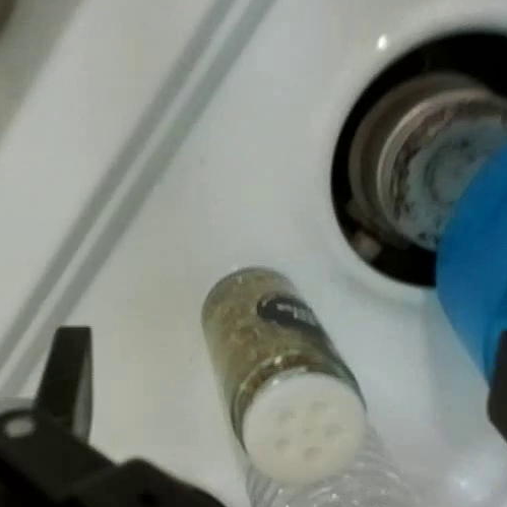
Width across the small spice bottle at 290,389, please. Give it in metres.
0.039
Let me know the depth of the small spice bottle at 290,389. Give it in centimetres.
21.4
